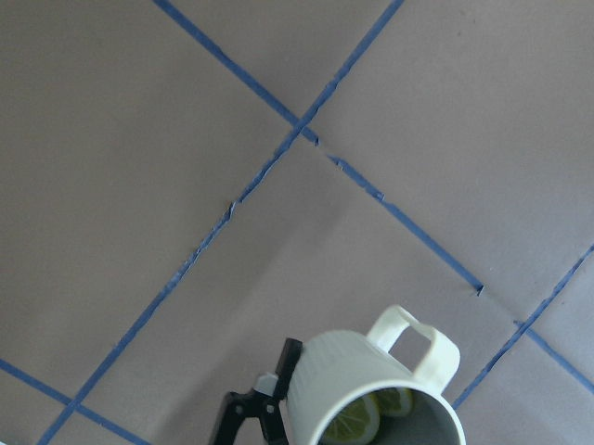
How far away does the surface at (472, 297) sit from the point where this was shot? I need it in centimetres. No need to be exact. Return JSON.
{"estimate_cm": 54}
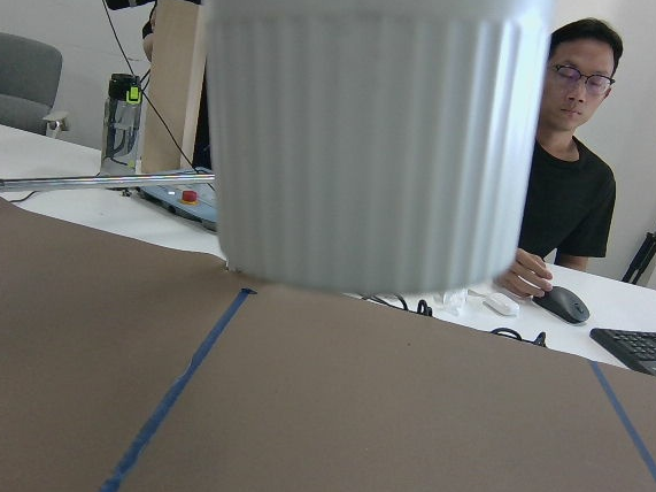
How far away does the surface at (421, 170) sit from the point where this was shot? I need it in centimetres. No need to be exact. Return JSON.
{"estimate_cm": 21}
